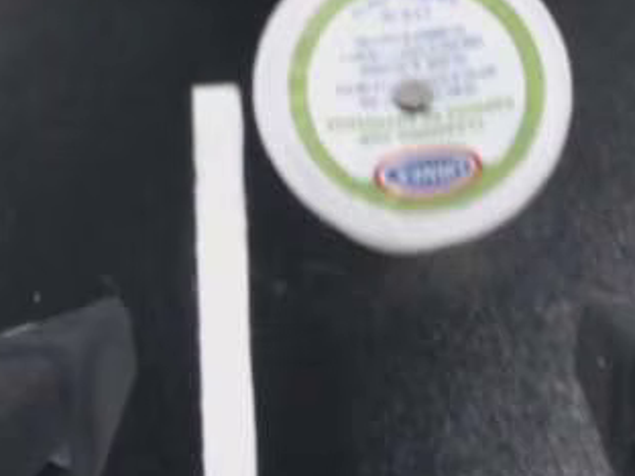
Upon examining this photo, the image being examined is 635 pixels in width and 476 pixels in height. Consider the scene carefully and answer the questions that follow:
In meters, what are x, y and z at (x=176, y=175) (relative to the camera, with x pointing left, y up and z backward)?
(0.026, 0.012, -0.245)

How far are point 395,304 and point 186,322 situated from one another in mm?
39

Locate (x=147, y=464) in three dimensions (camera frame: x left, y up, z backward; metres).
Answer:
(0.031, -0.041, -0.235)

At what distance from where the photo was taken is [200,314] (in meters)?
0.240

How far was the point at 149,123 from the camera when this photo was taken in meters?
0.247

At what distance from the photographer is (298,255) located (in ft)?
0.792

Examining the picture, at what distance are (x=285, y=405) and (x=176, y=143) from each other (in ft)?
0.176

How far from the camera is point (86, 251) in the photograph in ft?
0.797

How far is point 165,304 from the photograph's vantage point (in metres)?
0.241

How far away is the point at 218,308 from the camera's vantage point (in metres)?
0.240

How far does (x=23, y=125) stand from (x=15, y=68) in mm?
11

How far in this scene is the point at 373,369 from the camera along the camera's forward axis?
237 mm

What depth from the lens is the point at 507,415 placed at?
235 mm

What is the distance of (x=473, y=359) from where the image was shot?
0.237 metres

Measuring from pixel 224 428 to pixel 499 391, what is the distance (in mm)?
50

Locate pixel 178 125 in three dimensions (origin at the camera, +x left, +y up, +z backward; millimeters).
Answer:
(26, 21, -247)

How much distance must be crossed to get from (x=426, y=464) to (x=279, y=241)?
49 millimetres
